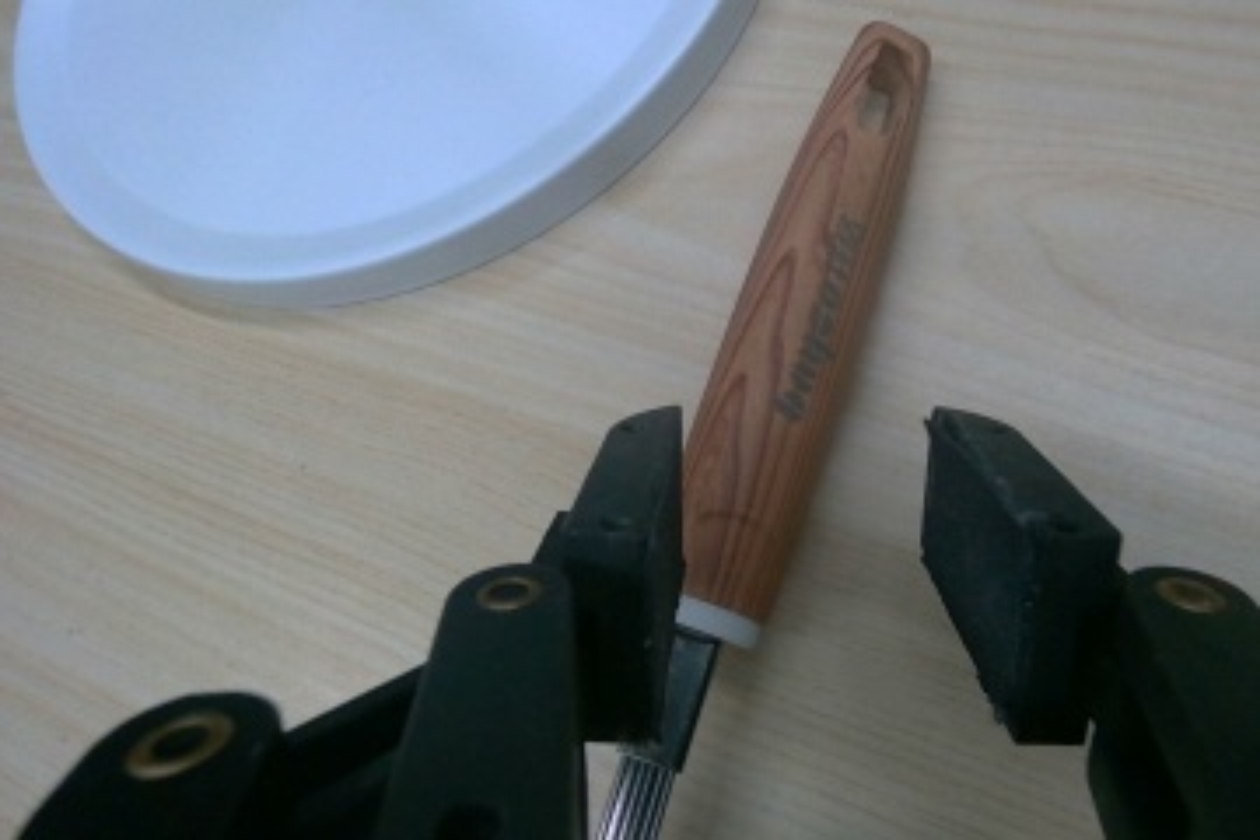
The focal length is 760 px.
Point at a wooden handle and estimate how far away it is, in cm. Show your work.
Pixel: (775, 390)
Edges: (740, 296), (859, 336)
Size in the image = sqrt((859 - 740)^2 + (336 - 296)^2) = 126 px
Physical size ≈ 2.2 cm
Depth = focal length * physical size / size in the image = 760 * 2.2 / 126 = 13.3 cm
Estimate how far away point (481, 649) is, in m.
0.061
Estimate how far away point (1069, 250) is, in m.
0.143
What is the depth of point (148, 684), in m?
0.156
